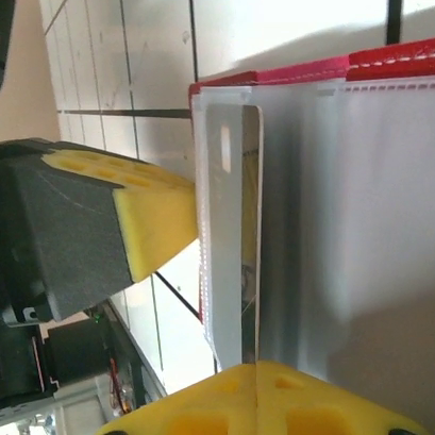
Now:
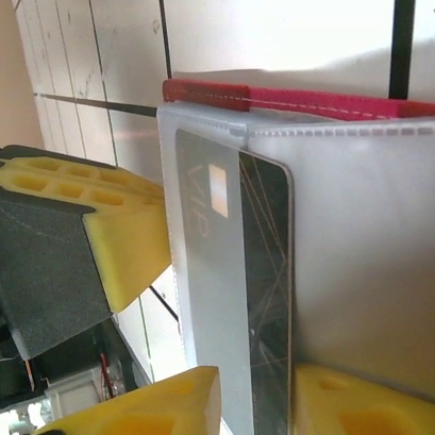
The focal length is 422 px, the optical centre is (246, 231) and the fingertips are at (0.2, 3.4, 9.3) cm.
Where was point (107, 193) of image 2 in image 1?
[137, 178]
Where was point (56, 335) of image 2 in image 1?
[84, 300]
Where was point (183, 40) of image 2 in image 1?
[210, 45]
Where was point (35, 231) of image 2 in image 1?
[73, 202]
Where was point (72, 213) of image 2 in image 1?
[104, 187]
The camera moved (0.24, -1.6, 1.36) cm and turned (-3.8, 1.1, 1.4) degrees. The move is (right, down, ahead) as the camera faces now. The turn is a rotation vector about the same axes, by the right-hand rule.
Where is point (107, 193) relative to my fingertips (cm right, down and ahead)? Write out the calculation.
Match in image 1: (137, 178)
Lens distortion: small
Without the rotation = (137, 178) rotated by (3.8, -1.1, -1.4) degrees = (125, 152)
Parallax in y = 152 - 193 = -41 px
Pixels from centre = 152 - 231 = -79 px
Depth = (focal length * move down - pixels from centre * move ahead) / parallax = (422 * (-1.6) - (-79) * 1.36) / (-41) = (-675.2 - (-107.44)) / (-41) = -567.76 / (-41) = 13.8 cm
Right of the camera = (x - centre x) * depth / focal length = (107 - 246) * 13.8 / 422 = -4.5 cm
Down from the camera = (y - centre y) * depth / focal length = (193 - 231) * 13.8 / 422 = -1.2 cm
From the fingertips = (right, down, depth) - fingertips = (-4.5, -1.2, 13.8) - (0.2, 3.4, 9.3) = (-4.7, -4.6, 4.5) cm
Between the fingers? no
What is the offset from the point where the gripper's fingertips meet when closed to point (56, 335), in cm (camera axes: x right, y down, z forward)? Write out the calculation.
Match in image 1: (84, 300)
Lens distortion: small
Without the rotation = (84, 300) rotated by (3.8, -1.1, -1.4) degrees = (78, 276)
Parallax in y = 276 - 335 = -59 px
Pixels from centre = 276 - 231 = 45 px
Depth = (focal length * move down - pixels from centre * move ahead) / parallax = (422 * (-1.6) - 45 * 1.36) / (-59) = (-675.2 - 61.2) / (-59) = -736.4 / (-59) = 12.5 cm
Right of the camera = (x - centre x) * depth / focal length = (56 - 246) * 12.5 / 422 = -5.6 cm
Down from the camera = (y - centre y) * depth / focal length = (335 - 231) * 12.5 / 422 = 3.1 cm
From the fingertips = (right, down, depth) - fingertips = (-5.6, 3.1, 12.5) - (0.2, 3.4, 9.3) = (-5.8, -0.3, 3.2) cm
Between the fingers? no
